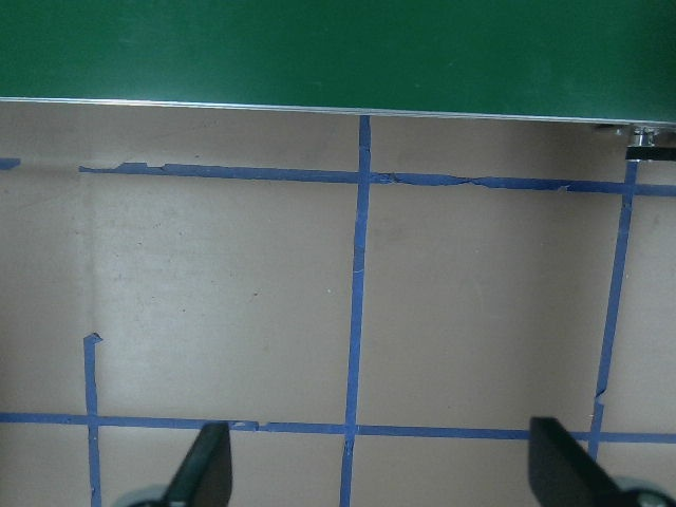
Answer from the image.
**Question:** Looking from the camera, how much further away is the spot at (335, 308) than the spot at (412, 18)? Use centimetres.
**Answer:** approximately 10.4 cm

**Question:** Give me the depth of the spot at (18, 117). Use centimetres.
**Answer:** approximately 42.2 cm

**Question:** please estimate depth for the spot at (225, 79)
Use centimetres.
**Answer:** approximately 35.1 cm

